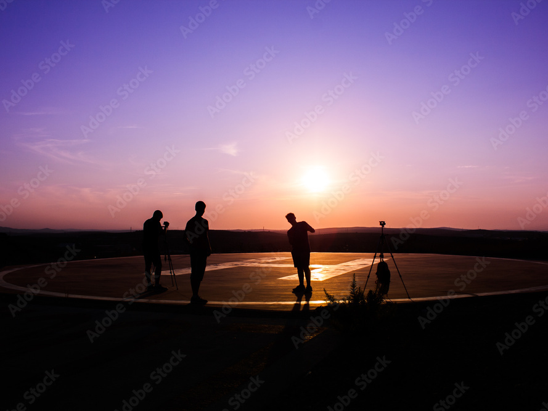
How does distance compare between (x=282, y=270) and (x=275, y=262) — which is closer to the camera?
(x=282, y=270)

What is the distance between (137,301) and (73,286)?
4.00 metres

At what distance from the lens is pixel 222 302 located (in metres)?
8.75

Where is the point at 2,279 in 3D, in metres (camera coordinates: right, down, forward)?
(-7.69, 2.09, 12.87)

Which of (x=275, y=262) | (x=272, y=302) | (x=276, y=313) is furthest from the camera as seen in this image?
(x=275, y=262)

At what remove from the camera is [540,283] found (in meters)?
11.2

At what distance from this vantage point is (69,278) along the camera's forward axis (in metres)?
13.2

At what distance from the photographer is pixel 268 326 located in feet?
22.1

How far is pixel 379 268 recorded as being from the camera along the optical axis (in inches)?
346

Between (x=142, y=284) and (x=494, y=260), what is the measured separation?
48.8ft

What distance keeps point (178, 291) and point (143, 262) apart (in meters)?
9.73

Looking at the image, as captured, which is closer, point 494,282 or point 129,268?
point 494,282

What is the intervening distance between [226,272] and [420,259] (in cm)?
964

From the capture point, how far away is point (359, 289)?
257 inches

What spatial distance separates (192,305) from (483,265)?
12.5 m

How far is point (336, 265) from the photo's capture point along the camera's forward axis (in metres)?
18.1

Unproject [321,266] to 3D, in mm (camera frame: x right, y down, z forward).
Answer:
(1847, 2375, 17592)

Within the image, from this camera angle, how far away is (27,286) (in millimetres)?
11077

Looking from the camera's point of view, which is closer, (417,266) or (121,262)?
(417,266)

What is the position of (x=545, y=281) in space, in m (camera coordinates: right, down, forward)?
(7.03, 1.96, 11.63)

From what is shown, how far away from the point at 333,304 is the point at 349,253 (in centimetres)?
2008

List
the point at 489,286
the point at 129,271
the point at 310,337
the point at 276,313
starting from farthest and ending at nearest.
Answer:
1. the point at 129,271
2. the point at 489,286
3. the point at 276,313
4. the point at 310,337

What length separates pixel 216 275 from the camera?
1429cm
